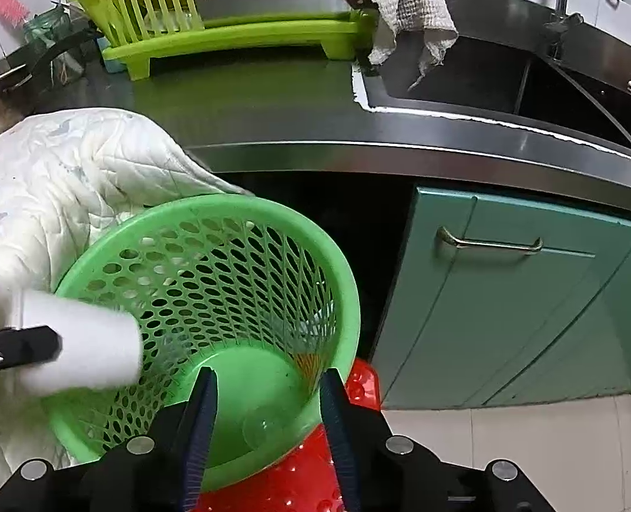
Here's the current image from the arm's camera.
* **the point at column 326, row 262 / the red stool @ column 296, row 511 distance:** 31 cm.
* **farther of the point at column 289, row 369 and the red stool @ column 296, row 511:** The point at column 289, row 369.
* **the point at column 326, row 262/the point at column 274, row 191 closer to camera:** The point at column 326, row 262.
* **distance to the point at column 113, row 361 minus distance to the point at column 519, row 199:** -14 cm.
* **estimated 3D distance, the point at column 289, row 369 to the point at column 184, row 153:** 32 cm.
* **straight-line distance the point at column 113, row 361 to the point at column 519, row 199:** 38 cm.
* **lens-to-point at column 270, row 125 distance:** 32 cm.
